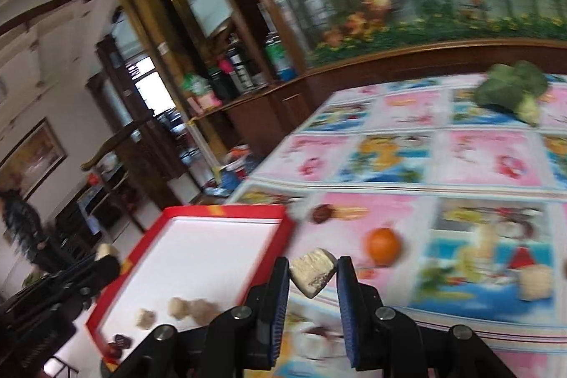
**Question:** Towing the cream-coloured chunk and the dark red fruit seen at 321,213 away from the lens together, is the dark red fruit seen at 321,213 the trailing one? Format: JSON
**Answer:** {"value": "no"}

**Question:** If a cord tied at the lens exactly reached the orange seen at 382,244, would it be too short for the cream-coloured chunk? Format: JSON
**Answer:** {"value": "no"}

